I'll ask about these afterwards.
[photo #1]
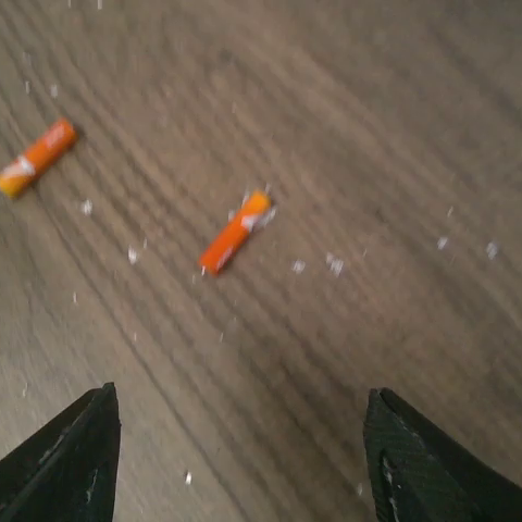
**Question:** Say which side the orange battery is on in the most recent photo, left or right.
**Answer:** left

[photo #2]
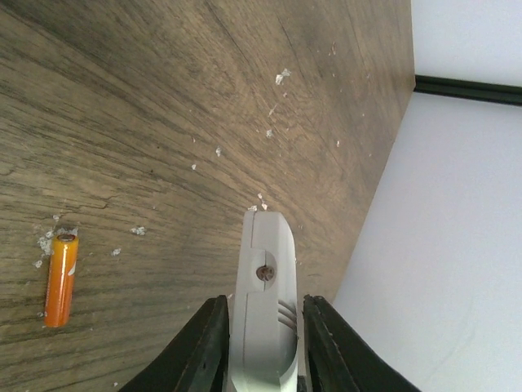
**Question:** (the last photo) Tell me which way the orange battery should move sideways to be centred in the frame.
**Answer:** right

